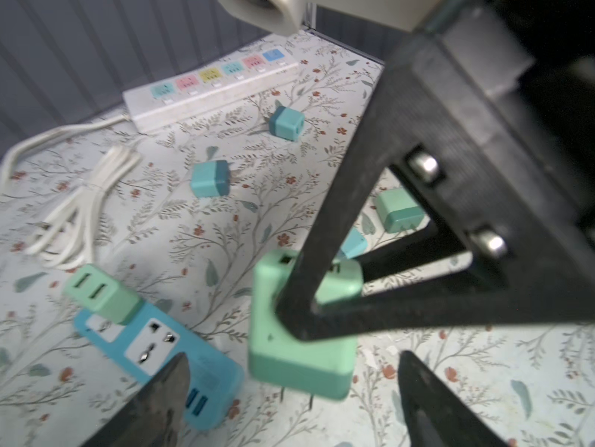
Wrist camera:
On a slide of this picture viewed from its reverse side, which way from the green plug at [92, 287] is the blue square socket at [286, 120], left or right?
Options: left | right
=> left
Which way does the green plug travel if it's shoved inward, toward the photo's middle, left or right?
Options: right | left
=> right
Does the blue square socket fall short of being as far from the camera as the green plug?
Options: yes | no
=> no
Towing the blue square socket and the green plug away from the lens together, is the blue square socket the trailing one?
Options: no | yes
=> no
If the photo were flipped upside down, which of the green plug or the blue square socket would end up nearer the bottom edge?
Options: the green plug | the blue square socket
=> the blue square socket
